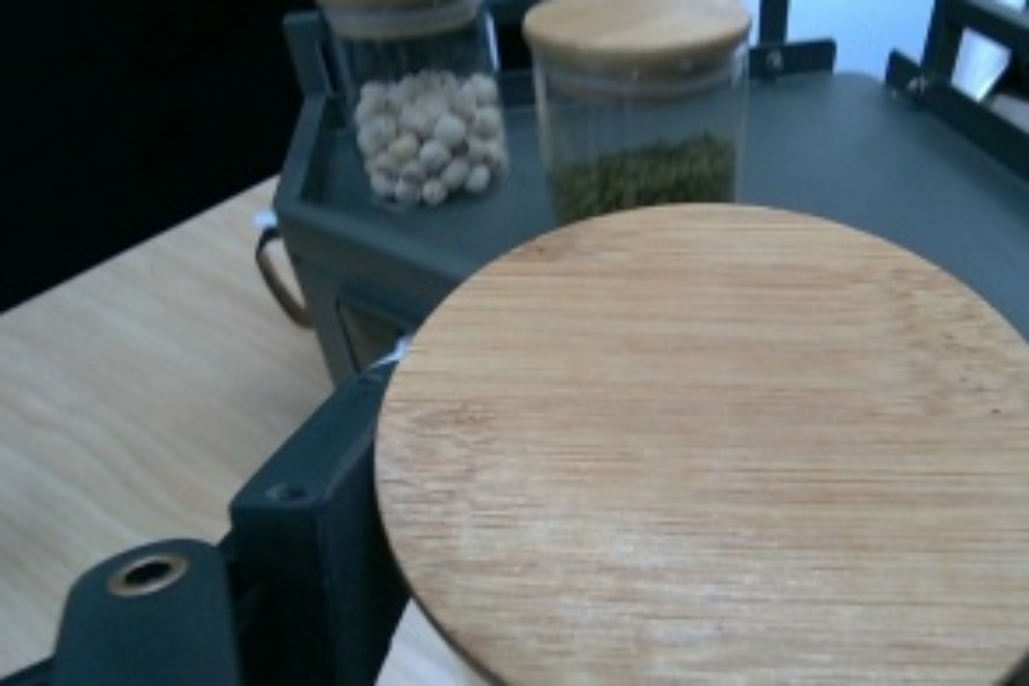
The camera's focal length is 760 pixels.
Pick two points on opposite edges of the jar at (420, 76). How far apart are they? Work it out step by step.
True size ≈ 5.8 cm
Edges: (342, 86), (495, 68)
Apparent size = √((495 - 342)² + (86 - 68)²) = 154 px
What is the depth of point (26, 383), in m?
0.44
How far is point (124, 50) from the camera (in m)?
1.12
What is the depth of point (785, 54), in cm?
40.9
